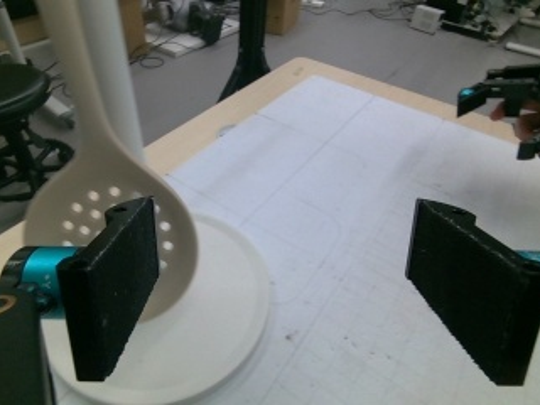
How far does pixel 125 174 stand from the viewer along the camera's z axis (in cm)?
21.8

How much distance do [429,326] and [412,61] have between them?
8.012 ft

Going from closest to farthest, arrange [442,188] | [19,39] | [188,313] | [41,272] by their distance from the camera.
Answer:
1. [41,272]
2. [188,313]
3. [442,188]
4. [19,39]

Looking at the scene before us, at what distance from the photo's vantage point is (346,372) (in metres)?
0.313

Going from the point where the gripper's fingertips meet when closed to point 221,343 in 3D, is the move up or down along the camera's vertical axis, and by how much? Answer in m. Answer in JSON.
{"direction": "down", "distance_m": 0.112}

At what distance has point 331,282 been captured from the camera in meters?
0.377

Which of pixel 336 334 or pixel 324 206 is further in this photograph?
pixel 324 206

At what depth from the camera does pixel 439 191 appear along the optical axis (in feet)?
1.636

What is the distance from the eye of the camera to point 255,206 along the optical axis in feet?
1.457

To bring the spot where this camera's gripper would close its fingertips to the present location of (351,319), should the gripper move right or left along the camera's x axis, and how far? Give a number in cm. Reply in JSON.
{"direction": "right", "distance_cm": 7.4}

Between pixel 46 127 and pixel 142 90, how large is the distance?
526 millimetres

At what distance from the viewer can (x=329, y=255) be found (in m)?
0.402

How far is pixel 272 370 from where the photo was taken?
0.306 meters

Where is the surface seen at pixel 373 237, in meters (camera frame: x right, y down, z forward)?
(0.118, 0.040, 0.429)

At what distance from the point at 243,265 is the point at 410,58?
2525 millimetres

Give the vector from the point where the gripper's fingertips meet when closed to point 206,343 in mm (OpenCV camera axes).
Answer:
(-56, 111, 192)

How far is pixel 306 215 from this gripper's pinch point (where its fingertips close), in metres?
0.332

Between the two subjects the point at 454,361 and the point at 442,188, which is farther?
the point at 442,188

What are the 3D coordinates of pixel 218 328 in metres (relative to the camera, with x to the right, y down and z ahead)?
(-0.045, 0.110, 0.317)

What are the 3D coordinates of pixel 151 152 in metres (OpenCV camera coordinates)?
(-0.173, -0.072, 0.521)

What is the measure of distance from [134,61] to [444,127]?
6.551 feet

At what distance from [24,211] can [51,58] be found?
4.300 ft

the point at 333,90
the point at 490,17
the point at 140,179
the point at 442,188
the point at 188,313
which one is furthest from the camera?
the point at 490,17

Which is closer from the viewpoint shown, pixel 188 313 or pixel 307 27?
pixel 188 313

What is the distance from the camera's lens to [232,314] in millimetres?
327

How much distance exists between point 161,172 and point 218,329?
0.808 ft

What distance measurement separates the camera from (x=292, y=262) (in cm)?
39.0
